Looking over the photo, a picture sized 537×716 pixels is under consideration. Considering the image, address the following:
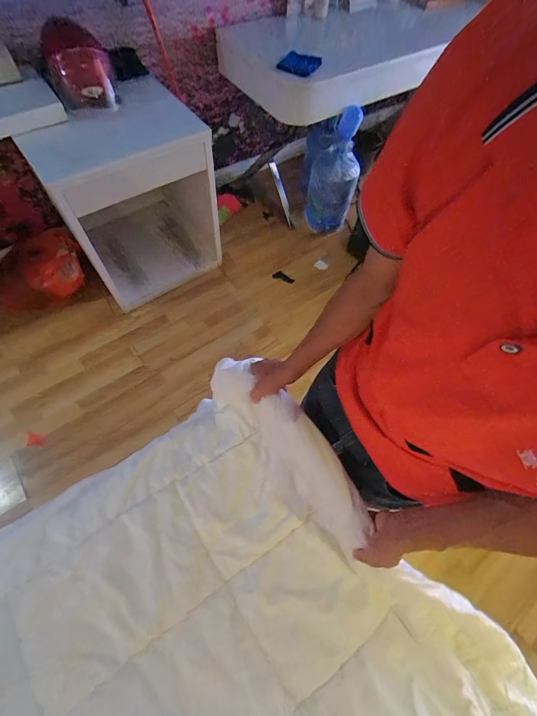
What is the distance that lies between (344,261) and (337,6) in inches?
49.04

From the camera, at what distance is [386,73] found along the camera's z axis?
1.453m

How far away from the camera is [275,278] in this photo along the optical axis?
1.764 metres

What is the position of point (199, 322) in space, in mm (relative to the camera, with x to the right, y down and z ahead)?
(-351, -179, 1592)

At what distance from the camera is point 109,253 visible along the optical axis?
1.458 m

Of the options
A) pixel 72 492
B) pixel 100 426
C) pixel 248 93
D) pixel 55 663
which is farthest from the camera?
pixel 248 93

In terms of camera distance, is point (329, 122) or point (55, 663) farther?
point (329, 122)

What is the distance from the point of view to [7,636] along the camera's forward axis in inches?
22.51

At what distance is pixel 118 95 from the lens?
1.177 meters

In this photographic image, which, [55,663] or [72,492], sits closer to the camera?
[55,663]

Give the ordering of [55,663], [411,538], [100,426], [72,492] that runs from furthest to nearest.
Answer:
[100,426], [72,492], [55,663], [411,538]

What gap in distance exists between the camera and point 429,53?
1460 mm

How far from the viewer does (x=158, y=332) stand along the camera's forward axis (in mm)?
1528

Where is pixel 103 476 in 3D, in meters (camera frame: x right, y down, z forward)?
(-0.398, 0.285, 0.751)

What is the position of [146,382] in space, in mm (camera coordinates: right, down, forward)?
(-551, 112, 1404)

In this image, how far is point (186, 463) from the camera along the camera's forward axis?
74.0 cm

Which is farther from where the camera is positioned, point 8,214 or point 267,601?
point 8,214

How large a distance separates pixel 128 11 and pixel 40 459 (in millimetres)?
1719

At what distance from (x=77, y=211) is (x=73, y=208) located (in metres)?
0.016

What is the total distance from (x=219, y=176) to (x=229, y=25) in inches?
25.41

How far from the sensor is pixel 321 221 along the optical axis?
72.61 inches

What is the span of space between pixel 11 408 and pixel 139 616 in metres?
1.155

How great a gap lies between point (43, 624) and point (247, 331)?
1.253 metres
